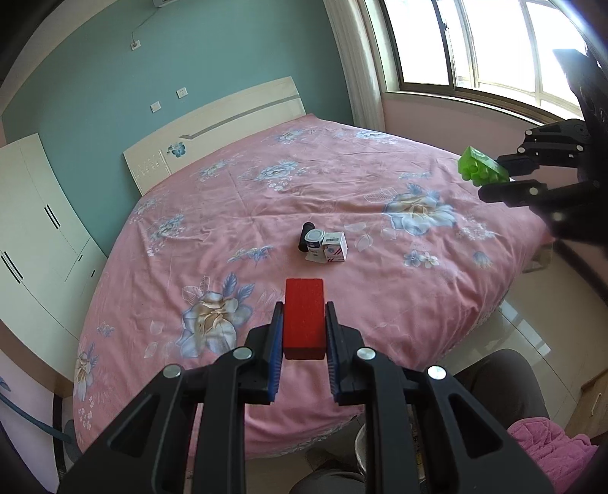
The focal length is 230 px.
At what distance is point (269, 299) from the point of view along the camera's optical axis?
0.499 m

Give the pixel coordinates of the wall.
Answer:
[228, 57]

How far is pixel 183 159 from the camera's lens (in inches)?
71.54

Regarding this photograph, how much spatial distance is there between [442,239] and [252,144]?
1.650 metres

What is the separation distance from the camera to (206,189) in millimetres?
1210

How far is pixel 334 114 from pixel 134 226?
216.0cm

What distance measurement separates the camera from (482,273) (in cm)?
40.8

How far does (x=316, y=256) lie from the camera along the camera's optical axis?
55.6cm

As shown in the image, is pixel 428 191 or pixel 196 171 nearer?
pixel 428 191

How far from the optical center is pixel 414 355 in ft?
1.235

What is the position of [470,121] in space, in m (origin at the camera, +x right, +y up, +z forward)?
(1.107, 0.886, 1.093)

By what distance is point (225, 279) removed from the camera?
59.1 centimetres

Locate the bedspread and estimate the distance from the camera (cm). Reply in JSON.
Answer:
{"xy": [342, 190], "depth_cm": 77.3}

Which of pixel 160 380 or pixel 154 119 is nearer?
pixel 160 380

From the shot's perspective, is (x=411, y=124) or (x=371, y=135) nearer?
(x=371, y=135)

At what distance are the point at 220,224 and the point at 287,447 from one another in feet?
2.472

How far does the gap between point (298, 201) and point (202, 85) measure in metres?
1.810

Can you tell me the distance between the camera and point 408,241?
517 mm

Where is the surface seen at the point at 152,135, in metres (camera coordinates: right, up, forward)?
(-1.410, 1.073, 1.582)
